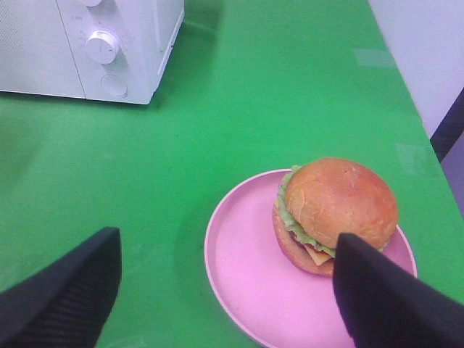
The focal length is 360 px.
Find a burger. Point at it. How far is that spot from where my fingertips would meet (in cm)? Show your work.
Where the fingertips would meet: pixel (233, 255), depth ≈ 12.0 cm
Burger: pixel (334, 212), depth ≈ 31.1 cm
Ahead = object depth - fingertip depth = 31.1 - 12.0 = 19.1 cm
Right of the fingertips ≈ 8.7 cm
Down from the fingertips ≈ 1.3 cm
Distance = √(ahead² + right² + down²) = √(19.1² + 8.7² + 1.3²) = 21.0 cm
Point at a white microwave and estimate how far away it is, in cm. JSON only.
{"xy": [87, 51], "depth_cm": 44.0}
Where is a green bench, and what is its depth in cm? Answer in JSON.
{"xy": [290, 94], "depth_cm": 56.9}
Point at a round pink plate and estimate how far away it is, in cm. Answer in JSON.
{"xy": [246, 280], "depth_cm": 36.5}
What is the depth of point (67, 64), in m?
0.474
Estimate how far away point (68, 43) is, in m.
0.452
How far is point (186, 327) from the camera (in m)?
0.338
